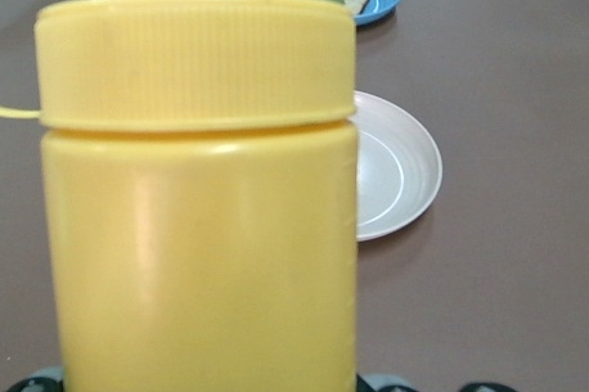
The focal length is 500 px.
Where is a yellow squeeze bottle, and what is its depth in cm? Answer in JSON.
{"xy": [198, 82], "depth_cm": 7.3}
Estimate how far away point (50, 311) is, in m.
0.36
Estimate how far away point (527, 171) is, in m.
0.47
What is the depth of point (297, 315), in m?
0.08
